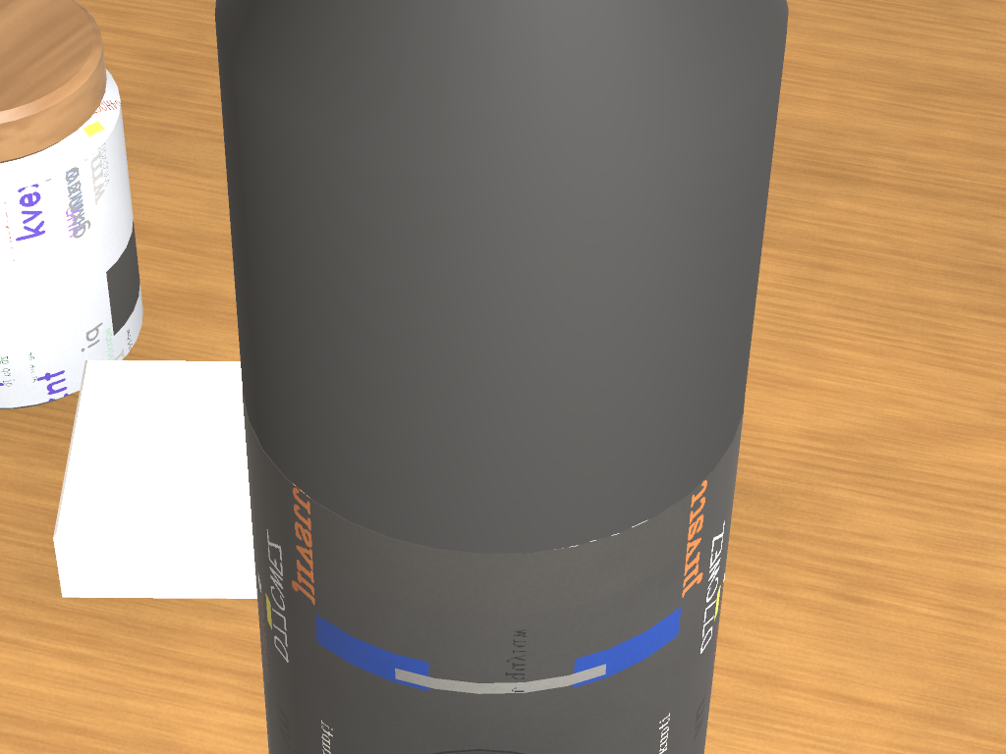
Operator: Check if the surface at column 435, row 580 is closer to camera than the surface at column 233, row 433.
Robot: yes
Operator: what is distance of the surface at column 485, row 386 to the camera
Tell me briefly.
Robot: The depth of the surface at column 485, row 386 is 36.7 cm.
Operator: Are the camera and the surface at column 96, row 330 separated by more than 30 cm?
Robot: yes
